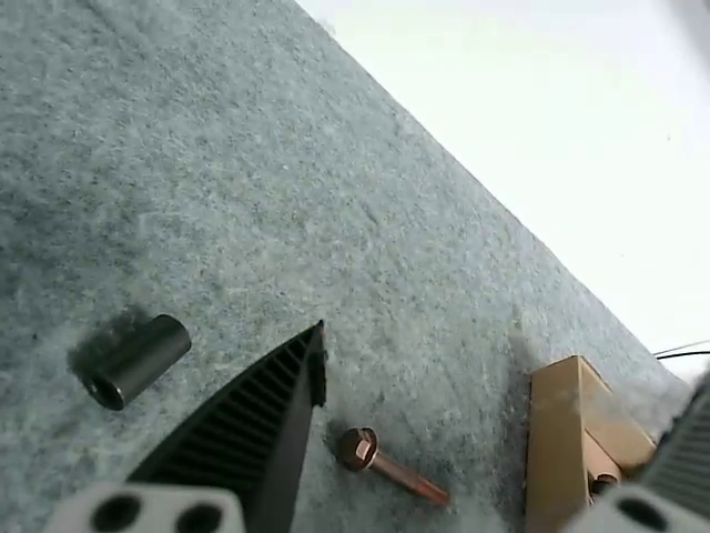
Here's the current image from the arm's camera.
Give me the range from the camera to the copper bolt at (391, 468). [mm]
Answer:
230 mm.
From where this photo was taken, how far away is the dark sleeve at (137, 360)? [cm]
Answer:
16.6 cm.
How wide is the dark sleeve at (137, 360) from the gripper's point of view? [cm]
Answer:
1.9 cm.
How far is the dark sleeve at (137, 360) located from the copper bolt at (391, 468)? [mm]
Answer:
125 mm.
